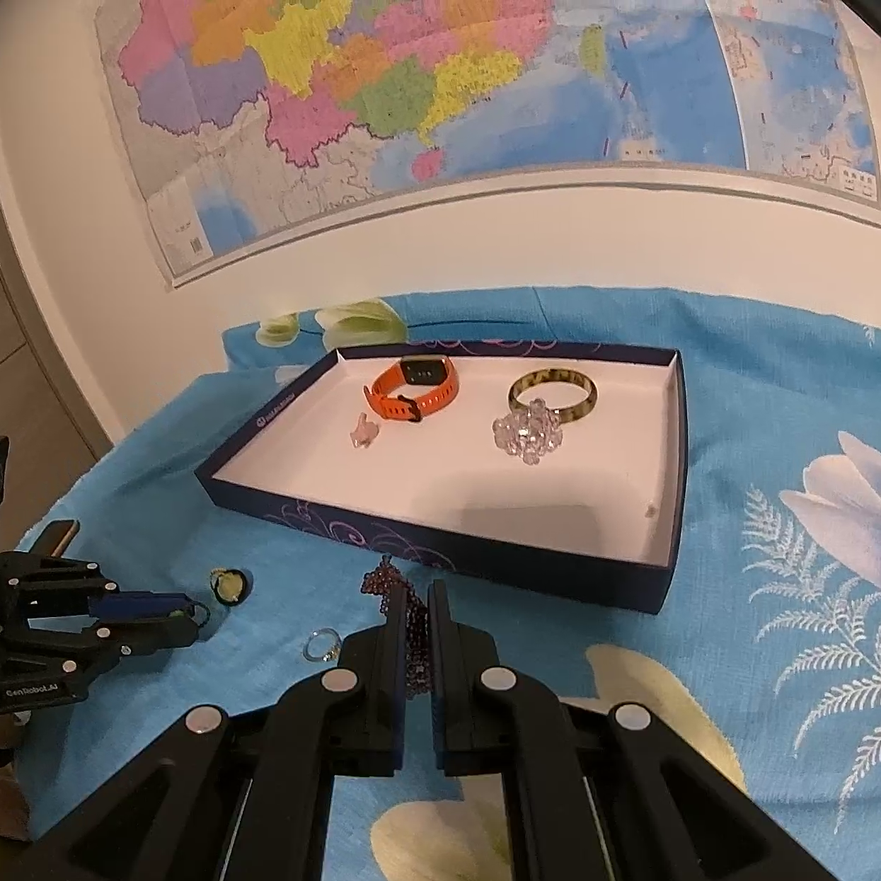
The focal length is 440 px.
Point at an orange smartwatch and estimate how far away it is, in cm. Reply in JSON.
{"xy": [412, 371], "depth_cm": 34.0}
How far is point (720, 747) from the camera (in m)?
0.103
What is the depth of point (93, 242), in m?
0.619
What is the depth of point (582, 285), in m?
0.332
